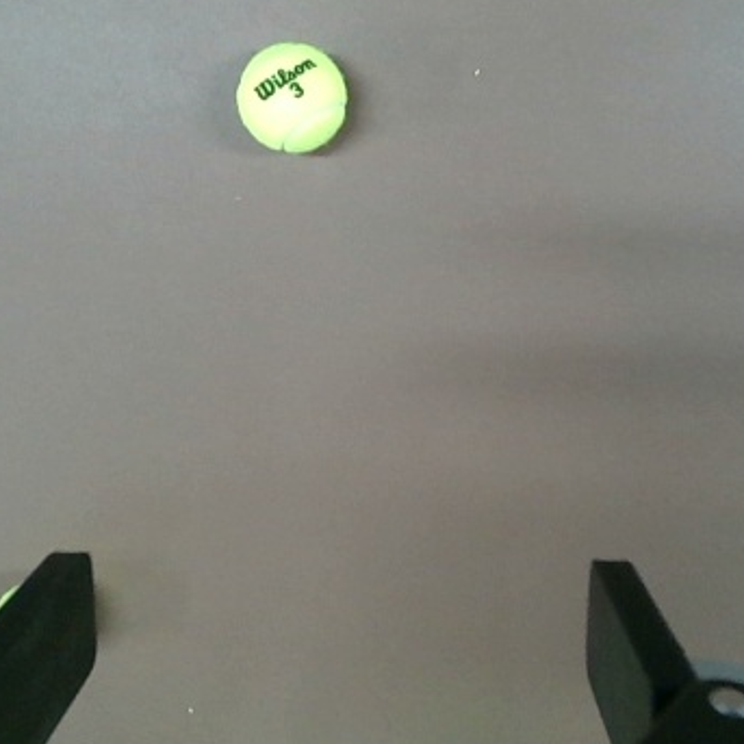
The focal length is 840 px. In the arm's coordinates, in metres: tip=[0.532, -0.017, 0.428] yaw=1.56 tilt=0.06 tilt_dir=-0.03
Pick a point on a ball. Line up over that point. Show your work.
Ball: at (293, 98)
Going straight down, the gripper lands at: (381, 285)
Gap right in the picture ≈ -0.049 m
Gap up in the picture ≈ 0.125 m
Picture right, in the arm's axes = (cos(yaw), sin(yaw)) = (cos(1.56), sin(1.56)) = (0.011, 1.000)
Picture up, in the arm's axes = (-sin(yaw), cos(yaw)) = (-1.000, 0.011)
Move = gap right × picture right + gap up × picture up = -0.049 × (0.011, 1.000) + 0.125 × (-1.000, 0.011) = (-0.126, -0.048) m
Target = tip + move = (0.532, -0.017) + (-0.126, -0.048) = (0.406, -0.065) m
Length of the move = √((-0.126)² + (-0.048)²) = 0.135 m
Lined up before the move (within 0.02 m)? 0.135 ≥ 0.02, so no
